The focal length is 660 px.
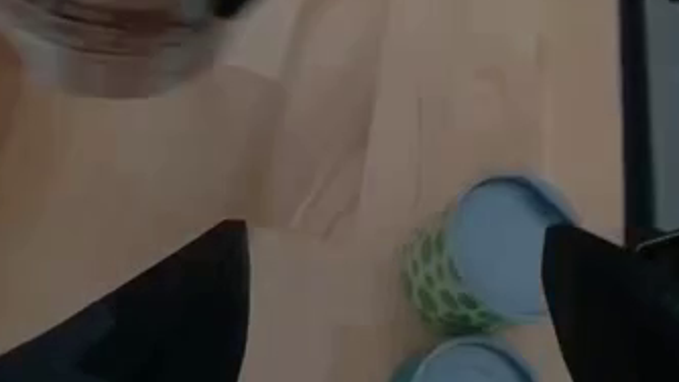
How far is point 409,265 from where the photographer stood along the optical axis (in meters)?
0.308

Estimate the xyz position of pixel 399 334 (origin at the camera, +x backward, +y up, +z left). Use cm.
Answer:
(-30.7, -6.5, -2.8)

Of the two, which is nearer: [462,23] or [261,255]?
[261,255]

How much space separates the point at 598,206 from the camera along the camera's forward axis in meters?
0.359

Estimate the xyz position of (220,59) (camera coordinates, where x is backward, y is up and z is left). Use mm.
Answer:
(-332, 67, 60)

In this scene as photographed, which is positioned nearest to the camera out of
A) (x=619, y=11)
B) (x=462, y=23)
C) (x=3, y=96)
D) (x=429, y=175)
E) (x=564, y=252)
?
(x=564, y=252)

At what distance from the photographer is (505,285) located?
0.271 metres

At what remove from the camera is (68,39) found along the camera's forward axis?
0.115 meters

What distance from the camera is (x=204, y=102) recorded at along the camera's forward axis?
1.056ft

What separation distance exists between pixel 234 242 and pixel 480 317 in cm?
19.7

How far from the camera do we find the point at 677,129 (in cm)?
146.7

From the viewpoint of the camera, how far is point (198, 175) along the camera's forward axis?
0.309 m

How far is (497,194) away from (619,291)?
0.670 ft

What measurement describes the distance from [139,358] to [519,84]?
1.126 feet

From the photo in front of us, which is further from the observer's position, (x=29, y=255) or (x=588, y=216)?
(x=588, y=216)

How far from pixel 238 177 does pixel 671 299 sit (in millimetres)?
252

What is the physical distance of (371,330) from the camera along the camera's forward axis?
0.305 meters

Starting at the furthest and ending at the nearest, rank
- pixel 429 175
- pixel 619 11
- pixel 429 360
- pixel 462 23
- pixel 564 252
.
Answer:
1. pixel 619 11
2. pixel 462 23
3. pixel 429 175
4. pixel 429 360
5. pixel 564 252

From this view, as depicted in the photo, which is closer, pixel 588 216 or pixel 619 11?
pixel 588 216

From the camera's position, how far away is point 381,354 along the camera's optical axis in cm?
30.2

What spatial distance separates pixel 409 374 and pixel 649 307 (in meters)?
0.205

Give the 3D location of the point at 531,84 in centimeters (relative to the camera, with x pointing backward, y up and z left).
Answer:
(-37.7, 6.2, -11.1)

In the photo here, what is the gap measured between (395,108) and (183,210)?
0.122 metres
